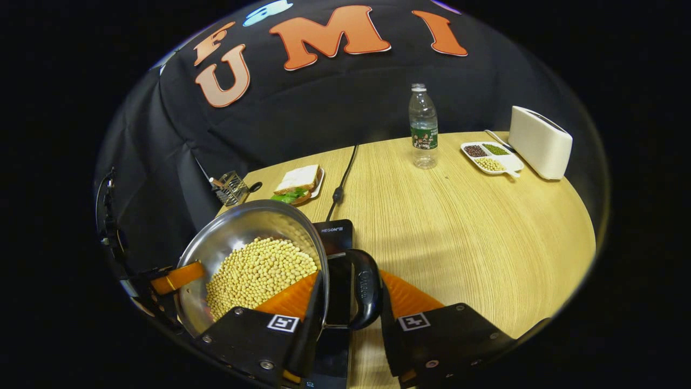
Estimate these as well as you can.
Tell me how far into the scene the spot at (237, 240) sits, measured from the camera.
approx. 22.8 centimeters
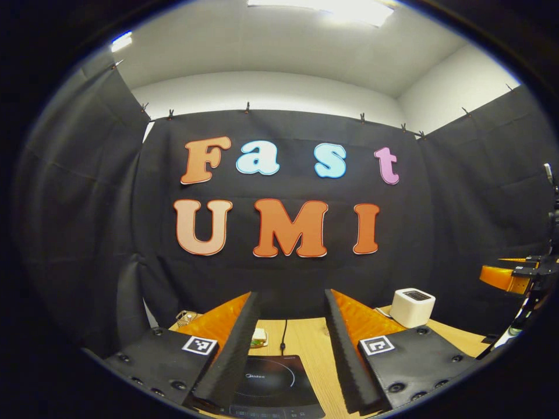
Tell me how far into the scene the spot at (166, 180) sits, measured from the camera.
approx. 90.5 centimeters
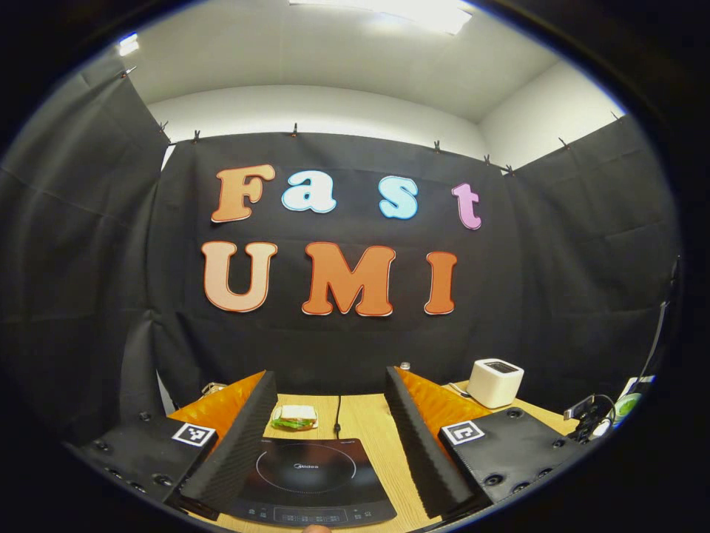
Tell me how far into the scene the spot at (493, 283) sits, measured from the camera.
approx. 95.1 centimeters
